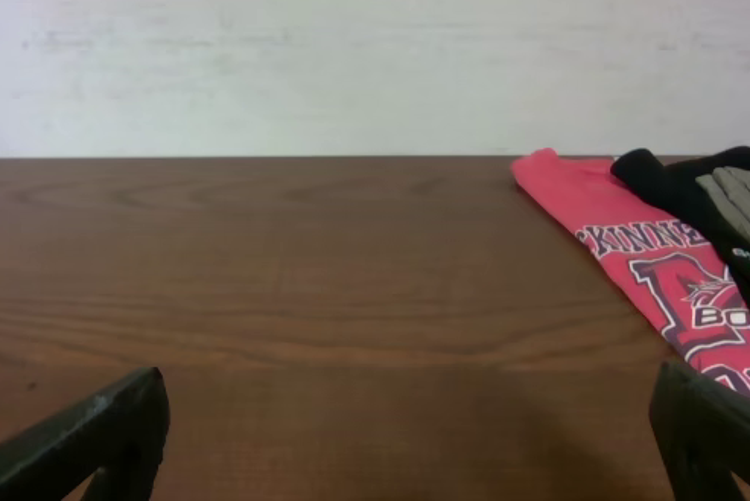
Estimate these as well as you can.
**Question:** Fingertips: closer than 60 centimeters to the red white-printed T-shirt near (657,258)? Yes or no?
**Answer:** Yes

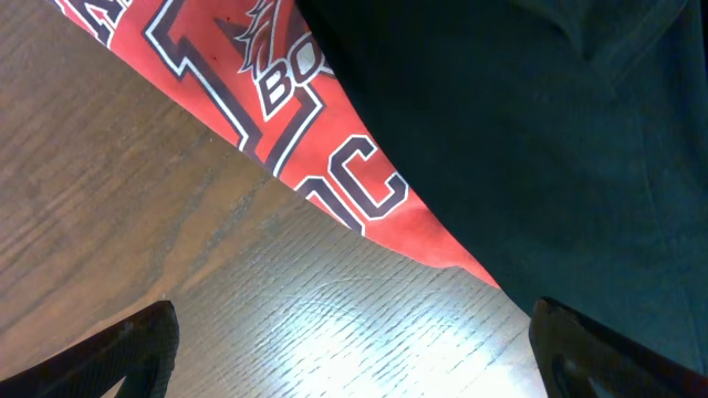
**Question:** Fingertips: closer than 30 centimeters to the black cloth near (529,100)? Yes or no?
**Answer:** Yes

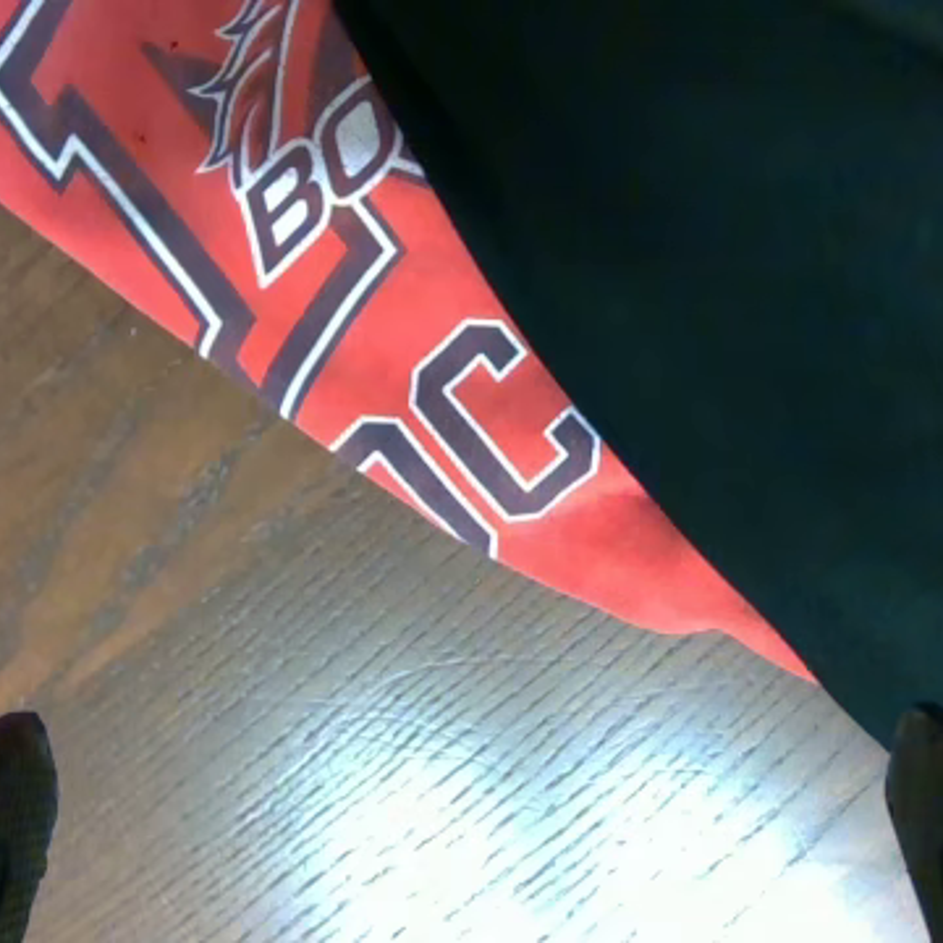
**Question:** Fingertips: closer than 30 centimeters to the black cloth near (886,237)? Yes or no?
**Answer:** Yes

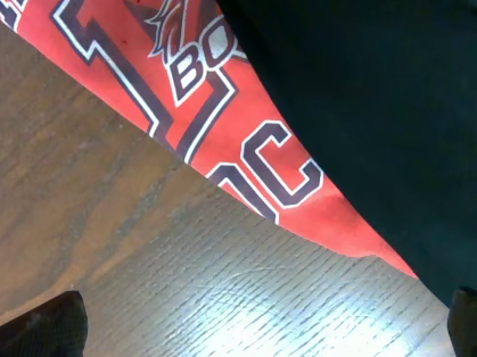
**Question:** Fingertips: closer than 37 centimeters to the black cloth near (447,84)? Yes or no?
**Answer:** Yes

